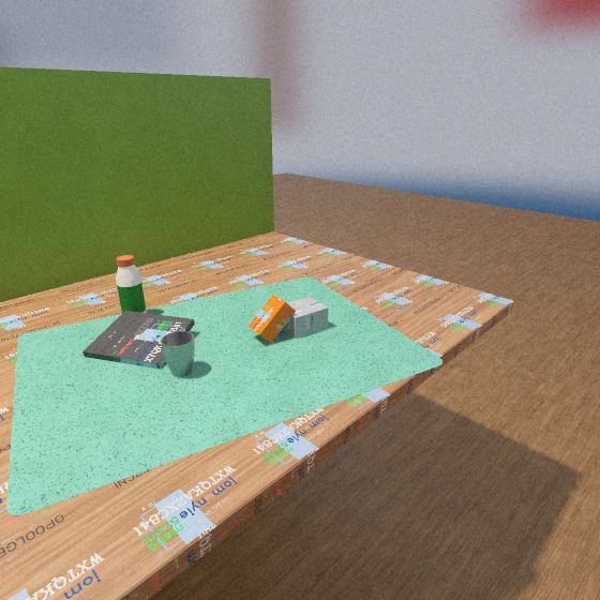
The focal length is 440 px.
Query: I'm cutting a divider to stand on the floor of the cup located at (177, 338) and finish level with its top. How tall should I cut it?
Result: Roughly 0.05 m.
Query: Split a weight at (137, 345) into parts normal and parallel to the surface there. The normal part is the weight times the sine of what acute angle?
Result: Roughly 82°.
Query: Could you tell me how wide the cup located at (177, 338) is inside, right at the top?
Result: Roughly 0.04 m.
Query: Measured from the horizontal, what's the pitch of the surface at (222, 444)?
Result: Roughly 1°.
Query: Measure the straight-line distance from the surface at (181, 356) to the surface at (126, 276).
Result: Roughly 0.25 m.
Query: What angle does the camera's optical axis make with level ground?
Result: Roughly 24°.
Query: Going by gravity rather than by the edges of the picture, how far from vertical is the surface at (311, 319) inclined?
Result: Roughly 1°.
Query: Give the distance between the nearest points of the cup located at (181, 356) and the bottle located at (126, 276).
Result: Roughly 0.19 m.
